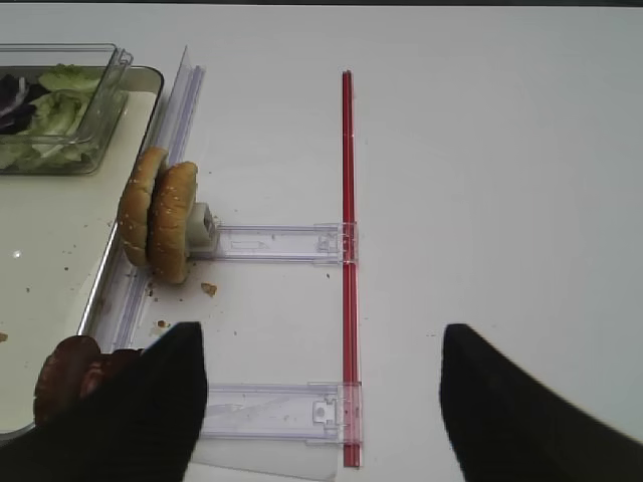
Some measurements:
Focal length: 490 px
Operator: Would the hand remain short of the dark brown round meat patties at (70, 374) following a 20cm forward move along its axis?
Robot: no
Operator: Q: in the tool frame, how should the end effector translate to align with the dark brown round meat patties at (70, 374)?
Robot: left 13.9cm, down 10.2cm
